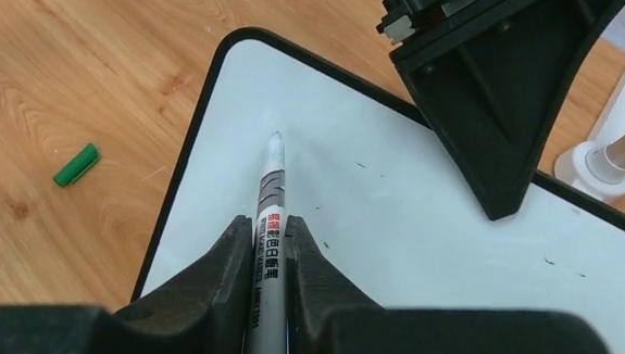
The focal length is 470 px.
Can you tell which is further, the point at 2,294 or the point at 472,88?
the point at 2,294

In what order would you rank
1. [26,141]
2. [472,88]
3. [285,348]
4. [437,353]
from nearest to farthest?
[437,353]
[285,348]
[472,88]
[26,141]

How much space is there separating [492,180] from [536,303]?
0.207 feet

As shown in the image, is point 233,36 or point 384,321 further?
point 233,36

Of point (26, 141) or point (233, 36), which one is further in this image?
point (26, 141)

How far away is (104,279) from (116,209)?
0.06 metres

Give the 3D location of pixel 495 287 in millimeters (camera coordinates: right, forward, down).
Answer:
(81, 213, 49)

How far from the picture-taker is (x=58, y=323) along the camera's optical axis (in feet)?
0.11

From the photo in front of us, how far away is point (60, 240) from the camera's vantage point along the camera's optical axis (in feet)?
1.13

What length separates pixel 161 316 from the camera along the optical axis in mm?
71

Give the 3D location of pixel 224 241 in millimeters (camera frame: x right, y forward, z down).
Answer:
(-23, 119, 16)

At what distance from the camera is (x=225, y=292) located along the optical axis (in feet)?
0.28

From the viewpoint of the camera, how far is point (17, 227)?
1.124 feet

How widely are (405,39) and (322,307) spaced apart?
4.60 inches

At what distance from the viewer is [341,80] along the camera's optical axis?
20.8cm

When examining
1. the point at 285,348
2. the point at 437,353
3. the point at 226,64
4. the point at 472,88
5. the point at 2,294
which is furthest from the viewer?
the point at 2,294

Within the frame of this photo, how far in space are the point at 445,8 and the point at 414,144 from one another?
0.07 m

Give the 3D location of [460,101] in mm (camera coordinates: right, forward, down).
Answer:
(55, 177, -28)

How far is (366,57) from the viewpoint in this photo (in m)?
0.48

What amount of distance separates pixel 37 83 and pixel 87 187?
123mm

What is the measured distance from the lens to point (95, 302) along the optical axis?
0.33 meters

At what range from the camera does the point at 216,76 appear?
0.23m

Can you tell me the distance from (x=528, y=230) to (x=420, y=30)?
9.9 centimetres
